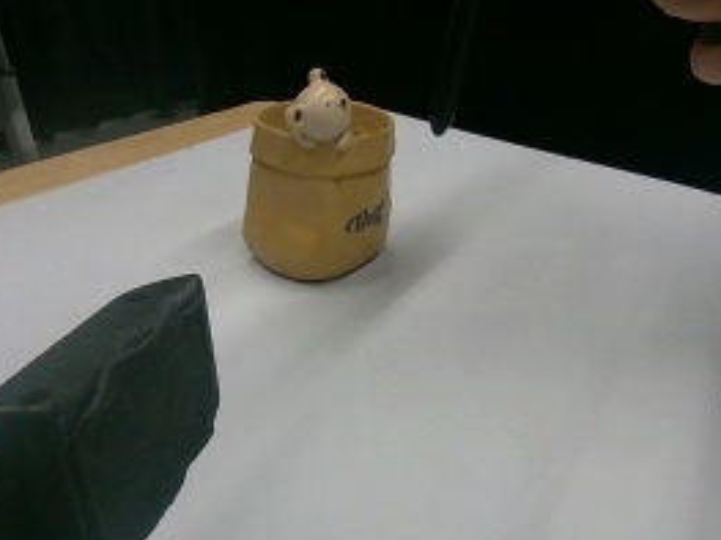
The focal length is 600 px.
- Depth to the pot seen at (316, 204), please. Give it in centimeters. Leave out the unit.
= 30.1
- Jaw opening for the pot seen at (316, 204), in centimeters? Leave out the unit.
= 7.1
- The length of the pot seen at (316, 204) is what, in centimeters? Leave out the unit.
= 10.1
